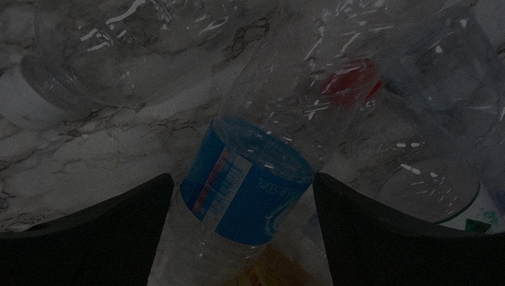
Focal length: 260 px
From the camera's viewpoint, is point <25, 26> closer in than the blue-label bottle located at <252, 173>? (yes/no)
No.
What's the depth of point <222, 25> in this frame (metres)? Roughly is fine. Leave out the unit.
0.17
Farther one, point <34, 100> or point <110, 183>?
point <110, 183>
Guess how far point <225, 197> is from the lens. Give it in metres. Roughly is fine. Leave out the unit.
0.11
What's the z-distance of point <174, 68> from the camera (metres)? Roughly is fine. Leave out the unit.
0.17
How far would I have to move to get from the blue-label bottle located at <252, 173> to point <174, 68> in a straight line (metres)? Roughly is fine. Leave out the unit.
0.10
